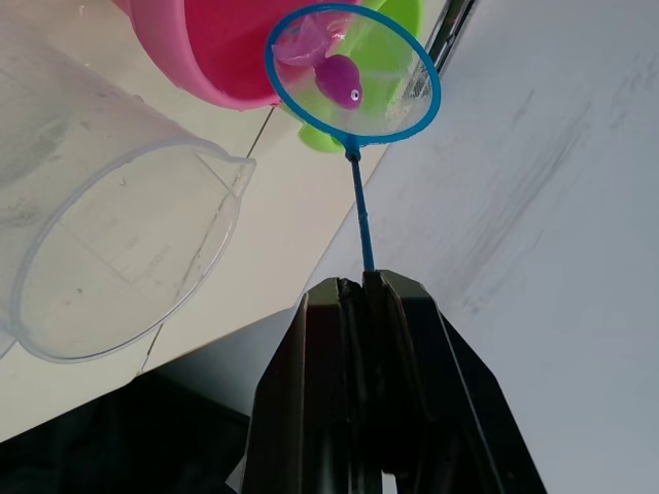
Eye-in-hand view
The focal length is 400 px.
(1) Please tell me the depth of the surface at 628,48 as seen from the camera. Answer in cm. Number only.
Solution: 54.8
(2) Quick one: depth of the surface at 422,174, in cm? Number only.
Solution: 65.0
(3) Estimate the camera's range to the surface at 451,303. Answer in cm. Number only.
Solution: 66.8
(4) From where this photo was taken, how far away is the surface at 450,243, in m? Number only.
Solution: 0.660
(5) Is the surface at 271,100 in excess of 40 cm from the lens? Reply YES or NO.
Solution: NO
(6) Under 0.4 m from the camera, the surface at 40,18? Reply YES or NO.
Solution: YES
